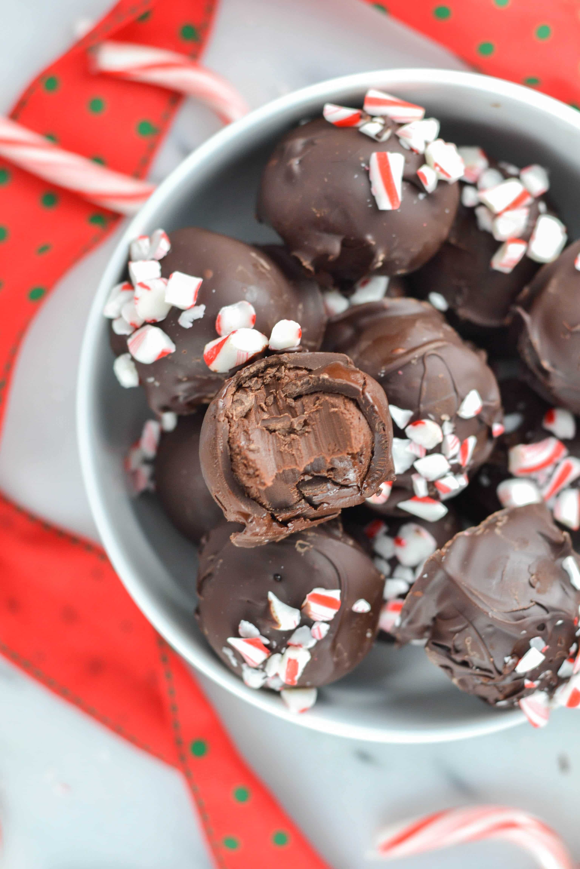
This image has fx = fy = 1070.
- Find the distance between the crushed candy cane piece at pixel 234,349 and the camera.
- approximately 16.8 cm
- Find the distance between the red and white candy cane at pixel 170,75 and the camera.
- approximately 21.6 cm
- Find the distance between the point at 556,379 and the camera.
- approximately 19.0 cm
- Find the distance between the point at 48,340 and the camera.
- approximately 22.9 cm
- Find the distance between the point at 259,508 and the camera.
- approximately 15.9 cm
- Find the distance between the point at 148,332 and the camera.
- approximately 18.1 cm
